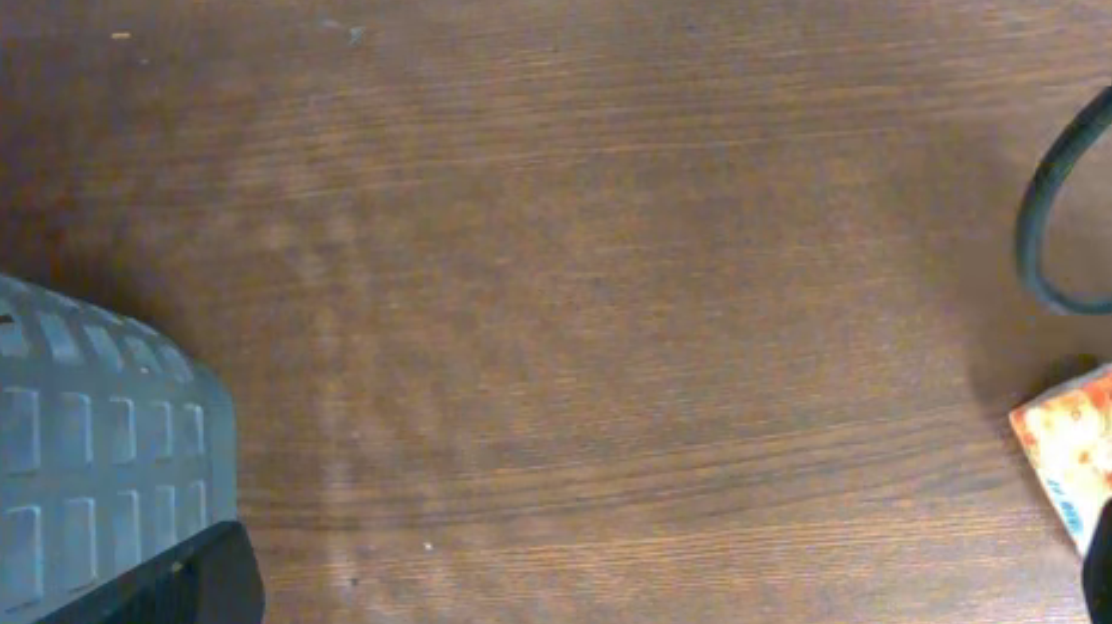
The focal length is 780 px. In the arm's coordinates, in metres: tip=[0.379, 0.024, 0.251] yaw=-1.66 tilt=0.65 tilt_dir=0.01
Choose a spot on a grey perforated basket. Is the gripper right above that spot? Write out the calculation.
Grey perforated basket: at (60, 421)
Where the gripper would land: (695, 473)
Error right in the image ~ -0.195 m
Error up in the image ~ 0.019 m
Image right, in the arm's axes = (cos(yaw), sin(yaw)) = (cos(-1.66), sin(-1.66)) = (-0.089, -0.996)
Image up, in the arm's axes = (-sin(yaw), cos(yaw)) = (0.996, -0.089)
Move = error right * image right + error up * image up = -0.195 * (-0.089, -0.996) + 0.019 * (0.996, -0.089) = (0.036, 0.193) m
New position = tip + move = (0.379, 0.024) + (0.036, 0.193) = (0.415, 0.217) m
Length of the move = sqrt(0.036**2 + 0.193**2) = 0.196 m
Lined up (within 0.02 m)? 0.196 >= 0.02, so no
